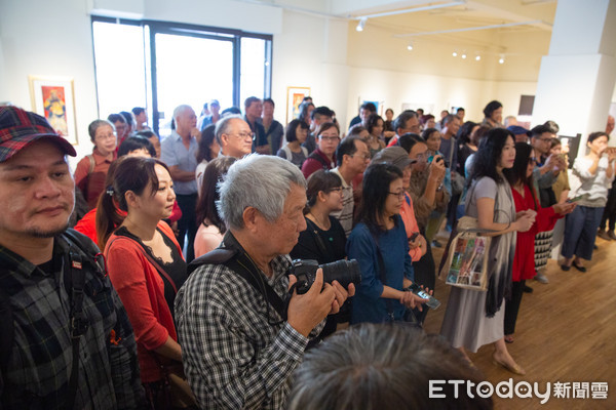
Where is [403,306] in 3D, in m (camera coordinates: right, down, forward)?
(0.62, 0.66, 2.44)

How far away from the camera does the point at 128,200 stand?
1.84 meters

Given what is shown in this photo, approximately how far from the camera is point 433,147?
4613 mm

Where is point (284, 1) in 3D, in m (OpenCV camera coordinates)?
(-0.54, -4.75, 8.86)

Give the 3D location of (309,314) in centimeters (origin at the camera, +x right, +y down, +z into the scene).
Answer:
(0, 33, 115)

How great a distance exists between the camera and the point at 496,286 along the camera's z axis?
281 cm

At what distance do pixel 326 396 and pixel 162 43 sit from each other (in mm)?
8489

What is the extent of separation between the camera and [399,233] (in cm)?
236

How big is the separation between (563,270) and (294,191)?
5198 millimetres

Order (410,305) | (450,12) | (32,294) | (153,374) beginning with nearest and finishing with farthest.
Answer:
(32,294)
(153,374)
(410,305)
(450,12)

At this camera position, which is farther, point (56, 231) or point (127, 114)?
point (127, 114)

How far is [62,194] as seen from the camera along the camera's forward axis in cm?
108

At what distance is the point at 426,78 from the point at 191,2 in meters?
8.94

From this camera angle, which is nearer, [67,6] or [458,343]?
[458,343]

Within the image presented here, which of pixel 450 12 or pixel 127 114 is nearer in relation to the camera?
pixel 127 114

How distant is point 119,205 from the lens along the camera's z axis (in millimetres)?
1897

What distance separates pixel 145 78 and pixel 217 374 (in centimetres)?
797

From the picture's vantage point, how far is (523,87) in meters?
15.4

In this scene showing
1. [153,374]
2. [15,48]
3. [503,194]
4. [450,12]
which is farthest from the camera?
[450,12]

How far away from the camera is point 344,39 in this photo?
10.0m

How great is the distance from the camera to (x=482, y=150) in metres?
2.83

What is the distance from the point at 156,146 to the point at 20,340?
378cm

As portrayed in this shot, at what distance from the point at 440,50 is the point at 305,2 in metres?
6.93
